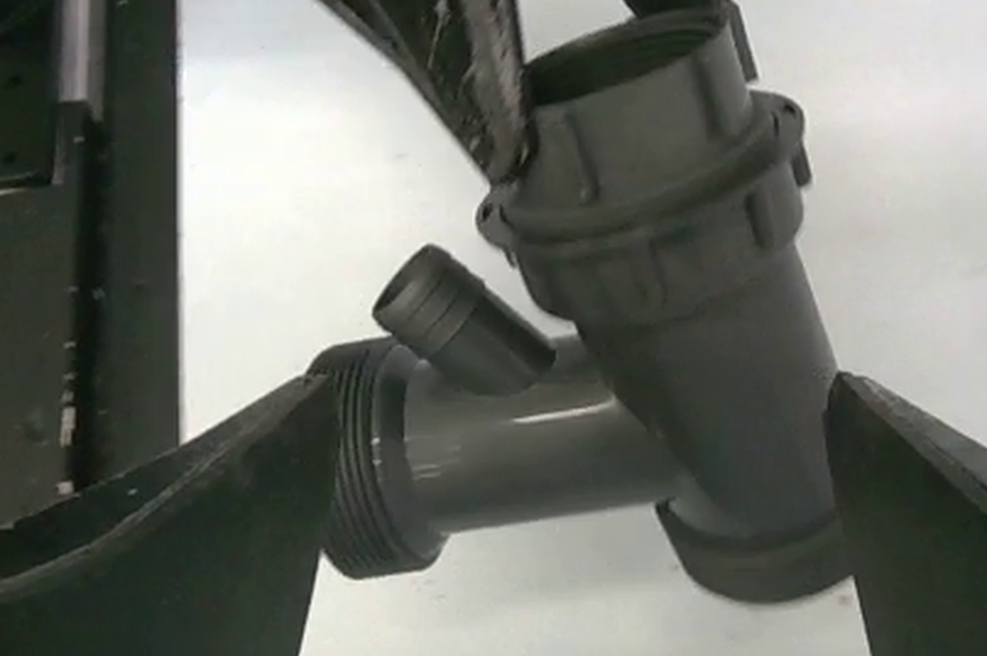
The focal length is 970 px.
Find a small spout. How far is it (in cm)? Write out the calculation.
Position in the image: (461, 319)
Opposite edges: (398, 275), (528, 386)
Apparent size = √((528 - 398)² + (386 - 275)²) = 171 px
Real size ≈ 3.7 cm
Depth = focal length × real size / apparent size = 970 × 3.7 / 171 = 21.0 cm
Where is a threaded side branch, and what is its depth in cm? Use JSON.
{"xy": [375, 458], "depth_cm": 20.7}
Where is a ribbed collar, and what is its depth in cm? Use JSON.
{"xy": [652, 197], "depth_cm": 17.2}
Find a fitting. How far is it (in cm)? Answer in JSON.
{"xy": [750, 356], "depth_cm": 19.3}
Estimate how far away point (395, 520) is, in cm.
21.0
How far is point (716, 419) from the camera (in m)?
0.199
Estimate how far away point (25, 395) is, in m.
0.374
